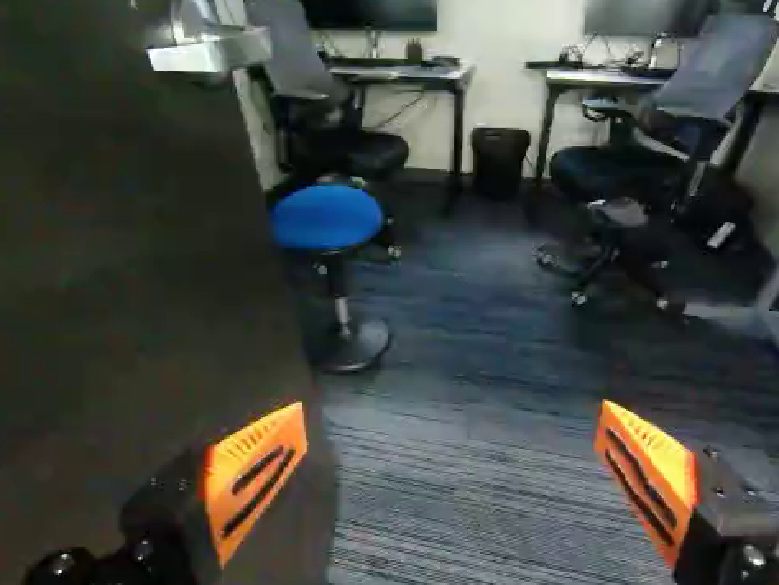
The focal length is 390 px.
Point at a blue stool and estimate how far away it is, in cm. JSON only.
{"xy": [322, 224], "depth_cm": 108.3}
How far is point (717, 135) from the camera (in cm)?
128.7
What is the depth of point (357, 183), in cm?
171.2
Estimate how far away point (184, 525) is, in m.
0.11
